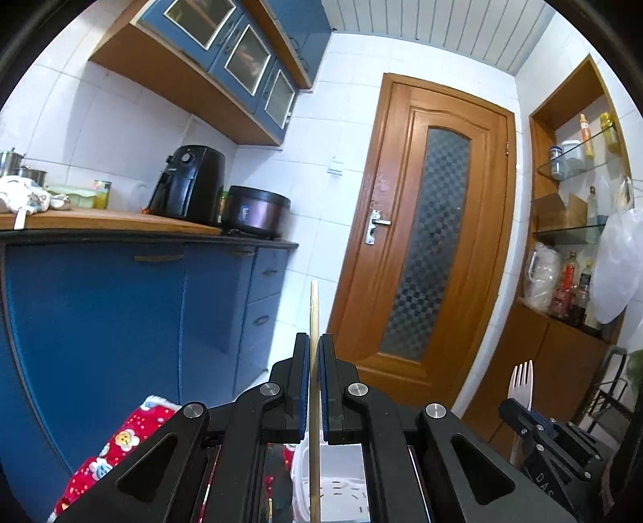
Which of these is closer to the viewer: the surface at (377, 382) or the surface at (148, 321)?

the surface at (148, 321)

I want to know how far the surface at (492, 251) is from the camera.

1070 mm

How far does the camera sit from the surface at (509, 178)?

996 mm

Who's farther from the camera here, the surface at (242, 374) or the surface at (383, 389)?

the surface at (383, 389)

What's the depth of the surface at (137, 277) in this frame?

417 mm

